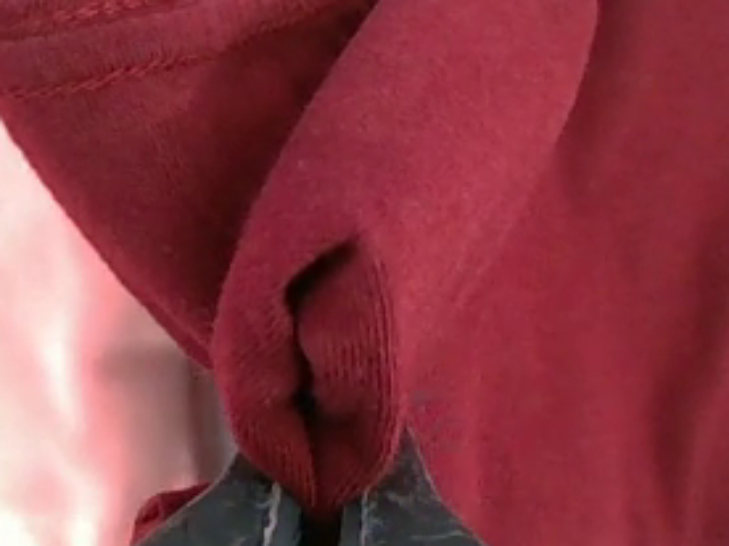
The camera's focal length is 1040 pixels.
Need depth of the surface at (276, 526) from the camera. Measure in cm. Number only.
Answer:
9.8
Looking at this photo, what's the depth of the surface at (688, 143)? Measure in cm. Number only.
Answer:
21.3
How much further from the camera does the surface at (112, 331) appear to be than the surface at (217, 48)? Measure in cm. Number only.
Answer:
5.0
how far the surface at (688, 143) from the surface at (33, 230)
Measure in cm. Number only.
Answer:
13.7
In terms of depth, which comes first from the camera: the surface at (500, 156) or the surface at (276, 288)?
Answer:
surface at (276, 288)
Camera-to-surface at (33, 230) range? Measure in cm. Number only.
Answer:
21.7
